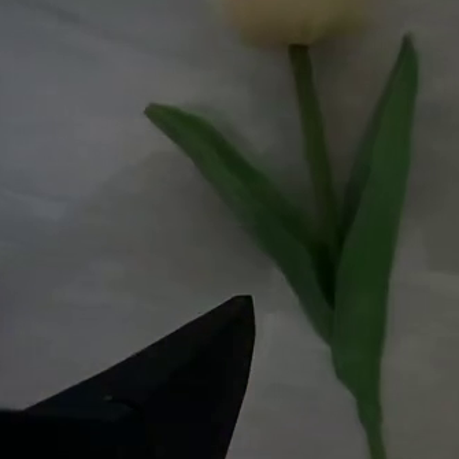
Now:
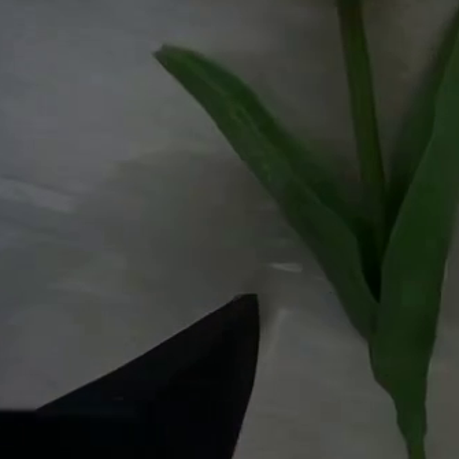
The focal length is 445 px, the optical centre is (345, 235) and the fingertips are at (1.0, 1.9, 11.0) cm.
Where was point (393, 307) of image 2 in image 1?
[346, 315]
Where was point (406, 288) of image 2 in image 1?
[355, 299]
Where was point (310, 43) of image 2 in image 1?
[271, 93]
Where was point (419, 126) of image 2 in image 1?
[364, 164]
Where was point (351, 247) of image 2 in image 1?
[308, 266]
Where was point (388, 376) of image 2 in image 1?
[346, 374]
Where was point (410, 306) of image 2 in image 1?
[360, 313]
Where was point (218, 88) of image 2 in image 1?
[195, 137]
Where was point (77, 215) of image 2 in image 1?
[67, 228]
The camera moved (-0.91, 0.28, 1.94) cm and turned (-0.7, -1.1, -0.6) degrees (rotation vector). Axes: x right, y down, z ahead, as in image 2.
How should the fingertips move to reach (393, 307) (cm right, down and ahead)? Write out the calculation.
Same point in image 1: (346, 315)
Lens distortion: small
With the camera's turn undone = (346, 315) rotated by (0.7, 1.1, 0.6) degrees = (354, 309)
Disparity in x = 354 − 393 = -39 px
Pixels from centre = 354 − 345 = 9 px
Depth = (focal length × move right − pixels from centre × move ahead) / disparity = (445 × (-0.91) − 9 × 1.94) / (-39) = (-404.95 − 17.46) / (-39) = -422.41 / (-39) = 10.8 cm
Right of the camera = (x − centre x) × depth / focal length = (393 − 345) × 10.8 / 445 = 1.2 cm
Down from the camera = (y − centre y) × depth / focal length = (307 − 235) × 10.8 / 445 = 1.7 cm
Offset = (right, down, depth) − fingertips = (1.2, 1.7, 10.8) − (1.0, 1.9, 11.0) = (0.2, -0.2, -0.2) cm
Between the fingers? yes
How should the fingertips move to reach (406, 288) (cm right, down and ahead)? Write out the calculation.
Same point in image 1: (355, 299)
Lens distortion: small
With the camera's turn undone = (355, 299) rotated by (0.7, 1.1, 0.6) degrees = (363, 294)
Disparity in x = 363 − 406 = -43 px
Pixels from centre = 363 − 345 = 18 px
Depth = (focal length × move right − pixels from centre × move ahead) / disparity = (445 × (-0.91) − 18 × 1.94) / (-43) = (-404.95 − 34.92) / (-43) = -439.87 / (-43) = 10.2 cm
Right of the camera = (x − centre x) × depth / focal length = (406 − 345) × 10.2 / 445 = 1.4 cm
Down from the camera = (y − centre y) × depth / focal length = (288 − 235) × 10.2 / 445 = 1.2 cm
Offset = (right, down, depth) − fingertips = (1.4, 1.2, 10.2) − (1.0, 1.9, 11.0) = (0.4, -0.7, -0.8) cm
Between the fingers? yes
